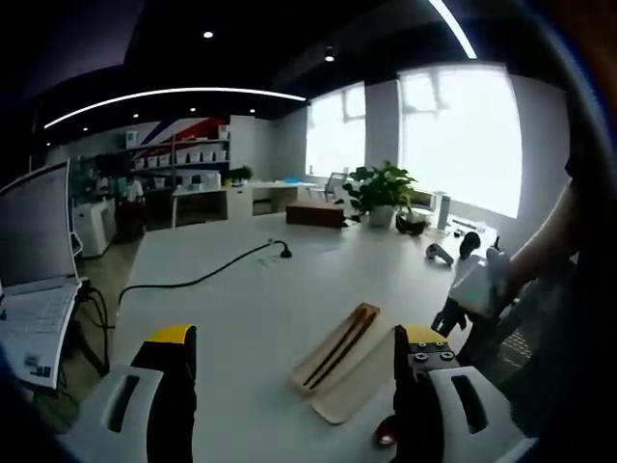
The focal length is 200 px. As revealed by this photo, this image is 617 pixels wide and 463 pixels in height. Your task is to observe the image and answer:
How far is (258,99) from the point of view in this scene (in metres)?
4.714

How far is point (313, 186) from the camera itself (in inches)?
138.15

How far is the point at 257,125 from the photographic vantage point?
5227 millimetres

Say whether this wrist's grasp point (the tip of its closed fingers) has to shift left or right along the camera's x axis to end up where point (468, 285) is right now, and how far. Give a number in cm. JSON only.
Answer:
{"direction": "right", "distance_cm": 18.2}

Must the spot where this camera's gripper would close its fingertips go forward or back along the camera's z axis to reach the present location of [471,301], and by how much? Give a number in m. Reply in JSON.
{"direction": "forward", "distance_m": 0.028}

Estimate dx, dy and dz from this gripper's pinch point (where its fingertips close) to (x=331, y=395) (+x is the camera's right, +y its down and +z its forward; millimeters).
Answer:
(44, 182, 100)

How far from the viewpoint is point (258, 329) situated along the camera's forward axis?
35.9cm

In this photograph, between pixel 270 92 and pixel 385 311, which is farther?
pixel 270 92

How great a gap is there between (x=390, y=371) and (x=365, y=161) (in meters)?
3.165

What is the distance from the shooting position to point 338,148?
356.3 cm

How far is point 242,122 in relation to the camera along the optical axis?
499.9 centimetres

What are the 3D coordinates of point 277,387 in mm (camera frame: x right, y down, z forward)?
(-37, 226, 239)

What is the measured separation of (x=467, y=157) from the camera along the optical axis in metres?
1.667

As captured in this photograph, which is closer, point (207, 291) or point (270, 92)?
point (207, 291)

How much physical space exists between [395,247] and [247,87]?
15.508ft

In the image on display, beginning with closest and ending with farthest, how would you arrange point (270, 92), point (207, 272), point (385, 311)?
1. point (385, 311)
2. point (207, 272)
3. point (270, 92)

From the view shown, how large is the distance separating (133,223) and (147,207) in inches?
52.53

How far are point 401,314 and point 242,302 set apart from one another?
1.190ft

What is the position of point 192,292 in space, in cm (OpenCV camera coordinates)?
(-27.8, 14.7, 44.9)

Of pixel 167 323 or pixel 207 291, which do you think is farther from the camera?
pixel 207 291

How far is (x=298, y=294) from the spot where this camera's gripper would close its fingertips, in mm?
365

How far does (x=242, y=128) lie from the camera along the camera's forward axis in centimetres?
504.6

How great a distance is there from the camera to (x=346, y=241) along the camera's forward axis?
83.8 centimetres

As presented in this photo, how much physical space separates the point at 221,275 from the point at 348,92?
3.950 m

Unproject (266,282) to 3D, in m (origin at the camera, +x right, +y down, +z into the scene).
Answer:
(-0.095, 0.126, 0.525)

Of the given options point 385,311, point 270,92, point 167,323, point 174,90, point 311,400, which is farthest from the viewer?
point 270,92

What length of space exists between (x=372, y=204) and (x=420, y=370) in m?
1.016
